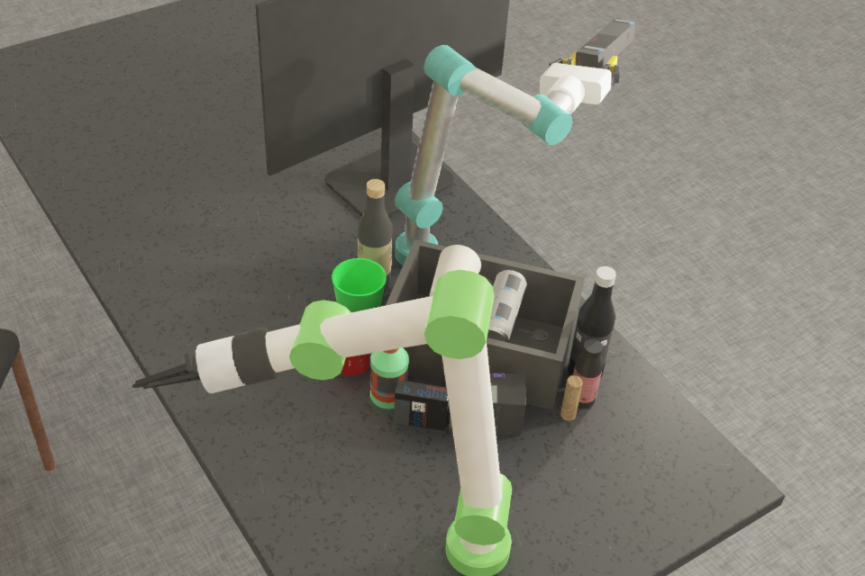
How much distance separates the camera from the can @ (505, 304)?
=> Approximately 1.86 metres.
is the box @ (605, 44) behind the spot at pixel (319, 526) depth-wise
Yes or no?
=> Yes.
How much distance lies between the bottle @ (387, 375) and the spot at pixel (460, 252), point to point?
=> My estimate is 0.26 metres.
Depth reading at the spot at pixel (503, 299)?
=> The spot at pixel (503, 299) sits about 1.87 metres away.
